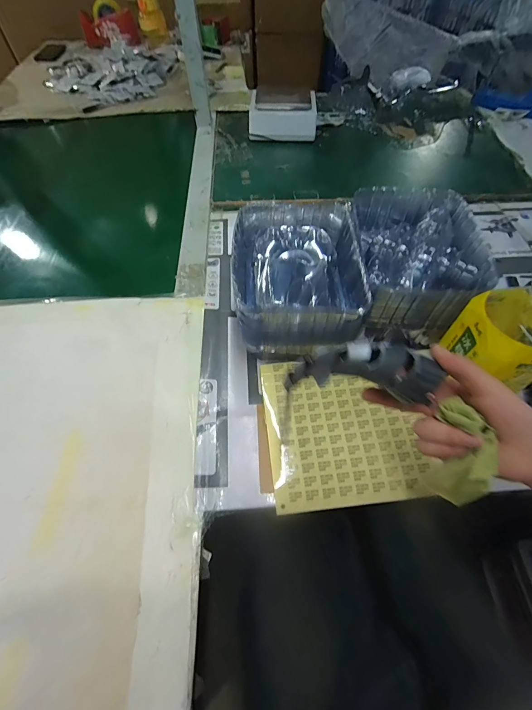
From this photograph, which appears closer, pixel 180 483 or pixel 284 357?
pixel 180 483

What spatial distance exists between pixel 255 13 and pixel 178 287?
218.9 cm

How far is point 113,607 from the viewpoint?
320 millimetres

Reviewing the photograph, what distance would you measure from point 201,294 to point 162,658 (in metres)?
0.452

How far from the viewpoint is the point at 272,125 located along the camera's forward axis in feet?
2.624

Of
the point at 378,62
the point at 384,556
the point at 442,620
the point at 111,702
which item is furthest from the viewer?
the point at 378,62

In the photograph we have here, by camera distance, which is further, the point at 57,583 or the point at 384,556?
the point at 384,556

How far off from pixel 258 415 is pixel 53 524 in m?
0.263

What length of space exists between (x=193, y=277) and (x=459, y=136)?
32.36 inches

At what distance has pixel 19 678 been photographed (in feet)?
0.971

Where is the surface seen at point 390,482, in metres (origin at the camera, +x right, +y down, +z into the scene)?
(0.150, 0.153, 0.386)

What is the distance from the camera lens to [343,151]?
0.807 metres

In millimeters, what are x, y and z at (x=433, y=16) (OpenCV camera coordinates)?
(720, -1450, 1378)

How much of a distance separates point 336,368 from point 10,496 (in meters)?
0.408

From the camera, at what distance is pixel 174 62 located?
1027 mm

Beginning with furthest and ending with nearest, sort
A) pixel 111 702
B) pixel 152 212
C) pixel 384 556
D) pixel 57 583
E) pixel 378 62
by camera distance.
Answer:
pixel 152 212, pixel 378 62, pixel 384 556, pixel 57 583, pixel 111 702

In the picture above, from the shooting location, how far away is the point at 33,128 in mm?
859

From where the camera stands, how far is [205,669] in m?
0.823

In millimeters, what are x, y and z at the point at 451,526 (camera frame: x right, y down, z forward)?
(502, 464, 870)

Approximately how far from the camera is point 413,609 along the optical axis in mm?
415

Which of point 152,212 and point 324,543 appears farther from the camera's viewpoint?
point 152,212

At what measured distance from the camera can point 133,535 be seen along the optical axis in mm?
354

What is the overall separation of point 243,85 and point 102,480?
114.2 centimetres
